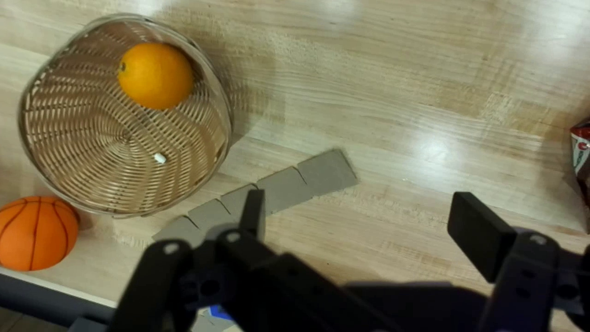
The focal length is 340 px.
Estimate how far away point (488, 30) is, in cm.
26.1
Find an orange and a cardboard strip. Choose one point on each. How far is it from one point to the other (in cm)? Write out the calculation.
Orange: pixel (156, 76), depth ≈ 26.1 cm
Cardboard strip: pixel (287, 189), depth ≈ 36.0 cm
Difference across the image ≈ 13.7 cm
Depth difference = 36.0 - 26.1 = 9.9 cm
Distance = √(difference across the image² + depth difference²) = √(13.7² + 9.9²) = 16.9 cm
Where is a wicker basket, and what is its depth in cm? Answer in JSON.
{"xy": [110, 173], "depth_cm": 36.7}
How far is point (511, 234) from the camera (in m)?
0.12
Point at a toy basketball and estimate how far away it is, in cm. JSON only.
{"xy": [37, 234], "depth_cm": 36.6}
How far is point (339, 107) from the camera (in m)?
0.31
